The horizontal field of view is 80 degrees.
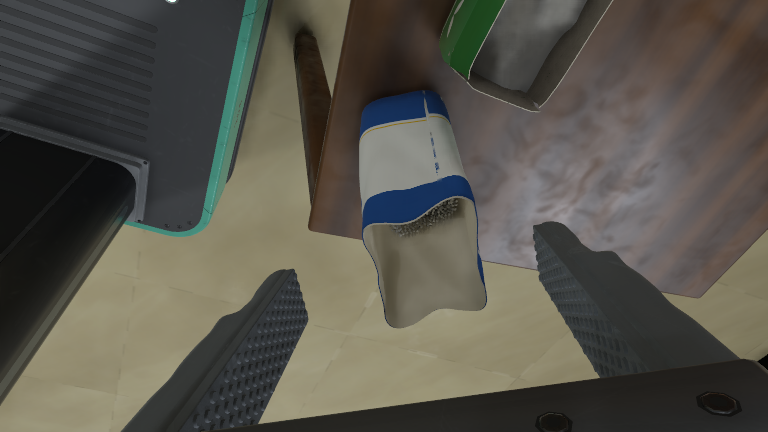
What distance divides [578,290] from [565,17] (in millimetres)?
213

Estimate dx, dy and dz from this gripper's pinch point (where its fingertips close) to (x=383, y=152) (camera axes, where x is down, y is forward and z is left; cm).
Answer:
(-6.2, 9.9, 1.3)

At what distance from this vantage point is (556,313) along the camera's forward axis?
53.98 inches

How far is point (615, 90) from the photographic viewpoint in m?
0.350

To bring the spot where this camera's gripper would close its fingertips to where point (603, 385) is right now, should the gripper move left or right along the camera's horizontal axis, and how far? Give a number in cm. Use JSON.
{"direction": "right", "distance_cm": 1.9}

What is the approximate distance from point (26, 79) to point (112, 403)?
1.382 meters

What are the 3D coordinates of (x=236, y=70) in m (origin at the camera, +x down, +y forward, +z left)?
(-0.204, 0.646, 0.207)

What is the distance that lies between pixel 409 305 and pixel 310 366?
4.314 ft

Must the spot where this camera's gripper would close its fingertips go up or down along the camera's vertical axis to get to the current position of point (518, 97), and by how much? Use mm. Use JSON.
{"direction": "up", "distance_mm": 99}

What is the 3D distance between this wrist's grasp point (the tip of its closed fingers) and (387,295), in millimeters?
123

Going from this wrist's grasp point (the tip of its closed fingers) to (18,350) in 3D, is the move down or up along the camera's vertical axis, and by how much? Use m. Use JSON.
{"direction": "down", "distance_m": 0.121}

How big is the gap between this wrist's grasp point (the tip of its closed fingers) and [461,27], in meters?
0.167

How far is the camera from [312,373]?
1539mm

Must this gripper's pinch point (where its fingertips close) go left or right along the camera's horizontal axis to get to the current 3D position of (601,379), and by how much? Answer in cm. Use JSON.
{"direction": "right", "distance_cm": 2.0}

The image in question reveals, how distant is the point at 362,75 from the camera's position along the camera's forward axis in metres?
0.340

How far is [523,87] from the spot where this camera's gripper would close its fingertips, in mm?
185

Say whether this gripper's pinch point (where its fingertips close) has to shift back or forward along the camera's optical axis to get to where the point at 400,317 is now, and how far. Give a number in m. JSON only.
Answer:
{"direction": "forward", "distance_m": 0.110}

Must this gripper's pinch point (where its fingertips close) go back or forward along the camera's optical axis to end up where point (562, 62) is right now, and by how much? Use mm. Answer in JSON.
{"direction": "forward", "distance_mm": 90}

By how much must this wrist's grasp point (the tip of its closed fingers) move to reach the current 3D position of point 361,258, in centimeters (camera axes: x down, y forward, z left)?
(8.9, 103.5, 7.2)

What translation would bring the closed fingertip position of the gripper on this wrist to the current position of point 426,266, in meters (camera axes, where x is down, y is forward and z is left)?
(0.012, 0.142, -0.018)
